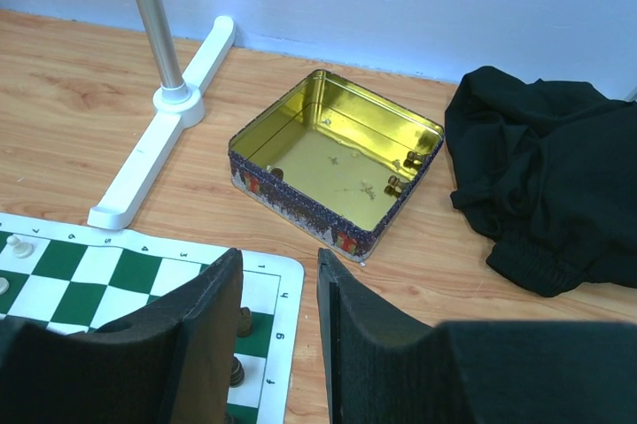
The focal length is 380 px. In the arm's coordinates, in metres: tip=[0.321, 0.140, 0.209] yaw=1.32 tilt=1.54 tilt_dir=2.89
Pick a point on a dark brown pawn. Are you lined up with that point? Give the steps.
Dark brown pawn: at (249, 323)
Spot straight below the gripper: (272, 385)
Gap right in the image ≈ -0.021 m
Gap up in the image ≈ 0.042 m
Image right, in the arm's axes = (cos(yaw), sin(yaw)) = (cos(1.32), sin(1.32)) = (0.248, 0.969)
Image up, in the arm's axes = (-sin(yaw), cos(yaw)) = (-0.969, 0.248)
Move = gap right * image right + gap up * image up = -0.021 * (0.248, 0.969) + 0.042 * (-0.969, 0.248) = (-0.046, -0.010) m
New position = tip + move = (0.321, 0.140) + (-0.046, -0.010) = (0.275, 0.130) m
Distance to move = sqrt((-0.046)^2 + (-0.010)^2) = 0.047 m
Lined up (within 0.02 m)? 0.047 >= 0.02, so no
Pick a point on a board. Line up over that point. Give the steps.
Board: at (95, 272)
Spot straight below the gripper: (272, 385)
Gap right in the image ≈ -0.164 m
Gap up in the image ≈ 0.090 m
Image right, in the arm's axes = (cos(yaw), sin(yaw)) = (cos(1.32), sin(1.32)) = (0.248, 0.969)
Image up, in the arm's axes = (-sin(yaw), cos(yaw)) = (-0.969, 0.248)
Move = gap right * image right + gap up * image up = -0.164 * (0.248, 0.969) + 0.090 * (-0.969, 0.248) = (-0.128, -0.137) m
New position = tip + move = (0.321, 0.140) + (-0.128, -0.137) = (0.193, 0.003) m
Distance to move = sqrt((-0.128)^2 + (-0.137)^2) = 0.187 m
Lined up already (within 0.02 m)? 0.187 >= 0.02, so no
